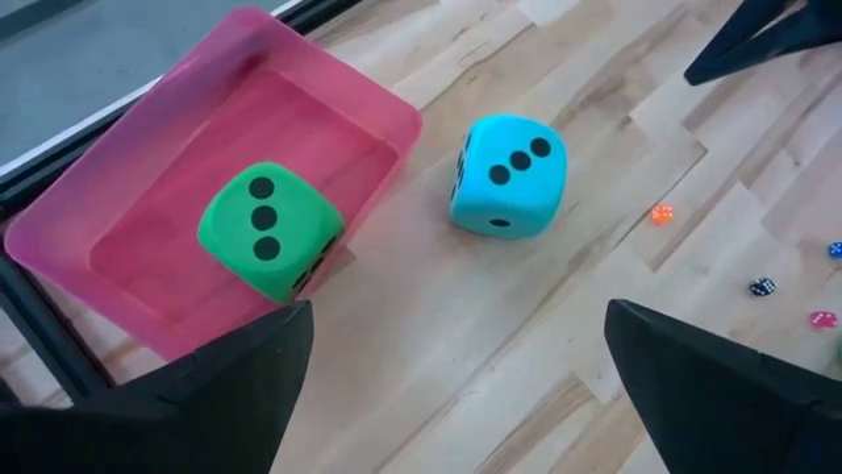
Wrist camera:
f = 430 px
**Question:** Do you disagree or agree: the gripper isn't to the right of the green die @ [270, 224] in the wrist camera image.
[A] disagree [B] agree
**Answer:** A

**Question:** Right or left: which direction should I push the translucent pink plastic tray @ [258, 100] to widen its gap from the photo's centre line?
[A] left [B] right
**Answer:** A

